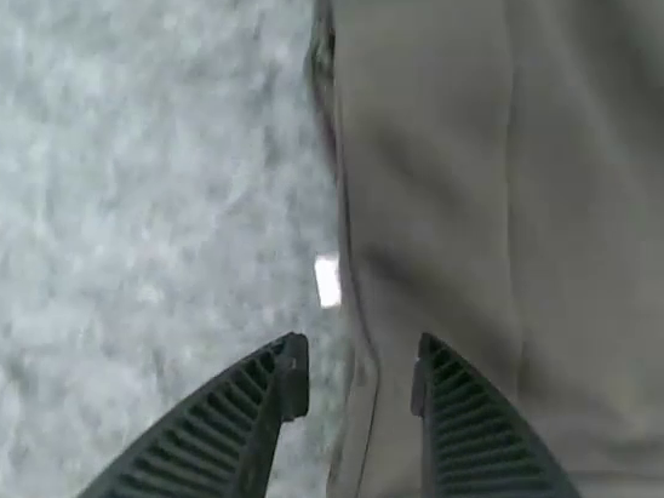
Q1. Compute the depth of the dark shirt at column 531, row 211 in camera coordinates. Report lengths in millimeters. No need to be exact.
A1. approx. 168 mm

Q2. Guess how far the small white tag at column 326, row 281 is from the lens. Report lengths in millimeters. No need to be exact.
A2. approx. 179 mm

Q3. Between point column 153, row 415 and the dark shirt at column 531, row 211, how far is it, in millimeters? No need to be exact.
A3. approx. 140 mm

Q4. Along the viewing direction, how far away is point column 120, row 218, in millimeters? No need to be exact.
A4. approx. 174 mm

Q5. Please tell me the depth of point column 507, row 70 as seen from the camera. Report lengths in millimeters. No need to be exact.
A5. approx. 161 mm

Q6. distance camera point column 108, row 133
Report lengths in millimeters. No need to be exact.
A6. approx. 169 mm

